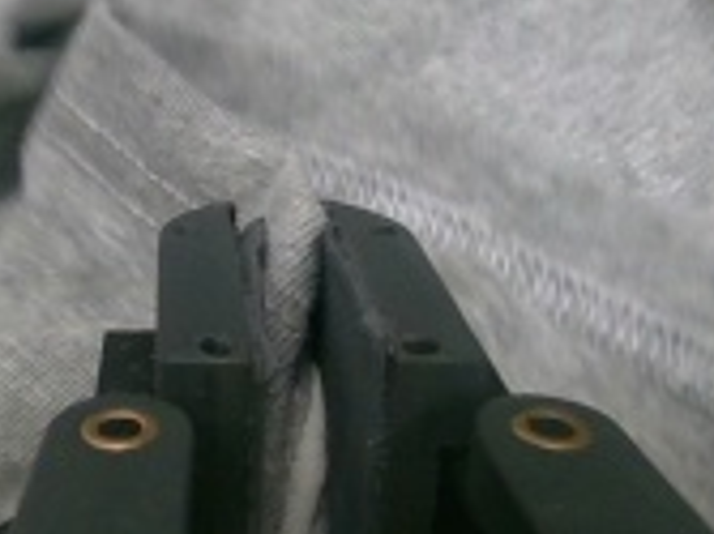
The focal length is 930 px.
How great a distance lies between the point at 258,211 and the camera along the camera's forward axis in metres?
0.12

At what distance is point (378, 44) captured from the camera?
139mm

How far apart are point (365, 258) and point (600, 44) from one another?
6.3 centimetres

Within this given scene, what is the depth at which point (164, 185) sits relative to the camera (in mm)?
118

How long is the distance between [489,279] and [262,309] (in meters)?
0.03

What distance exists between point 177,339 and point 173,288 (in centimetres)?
1.0

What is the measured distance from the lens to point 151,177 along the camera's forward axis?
0.385 feet

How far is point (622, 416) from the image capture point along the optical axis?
0.11 metres

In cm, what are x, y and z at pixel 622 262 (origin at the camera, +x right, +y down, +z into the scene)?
(3.1, -0.1, 11.8)

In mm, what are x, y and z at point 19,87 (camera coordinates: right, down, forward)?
(-42, -22, 109)

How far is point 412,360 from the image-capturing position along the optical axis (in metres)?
0.08

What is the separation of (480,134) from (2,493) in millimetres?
78

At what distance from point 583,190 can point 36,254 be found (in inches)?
2.73

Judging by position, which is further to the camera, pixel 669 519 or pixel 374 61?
pixel 374 61

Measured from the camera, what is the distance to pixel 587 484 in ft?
0.23

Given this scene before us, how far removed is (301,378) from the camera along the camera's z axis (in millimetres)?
102

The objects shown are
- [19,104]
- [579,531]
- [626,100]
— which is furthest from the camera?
[626,100]

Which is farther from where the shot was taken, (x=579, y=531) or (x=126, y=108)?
(x=126, y=108)

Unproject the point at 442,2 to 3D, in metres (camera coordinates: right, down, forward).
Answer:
(0.012, -0.040, 0.144)

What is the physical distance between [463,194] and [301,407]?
0.04 metres

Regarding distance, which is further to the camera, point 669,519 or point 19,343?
point 19,343

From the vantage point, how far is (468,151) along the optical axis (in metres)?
0.13

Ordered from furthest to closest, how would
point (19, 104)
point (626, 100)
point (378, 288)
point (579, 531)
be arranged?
point (626, 100) > point (19, 104) > point (378, 288) > point (579, 531)
